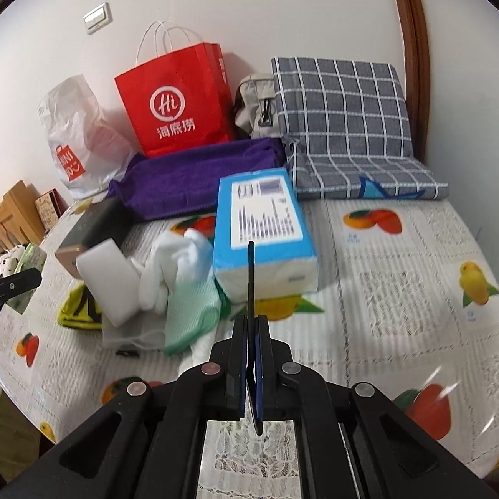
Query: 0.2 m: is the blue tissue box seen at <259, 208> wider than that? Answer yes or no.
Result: no
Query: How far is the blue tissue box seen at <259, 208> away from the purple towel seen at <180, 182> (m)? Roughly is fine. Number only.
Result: 0.27
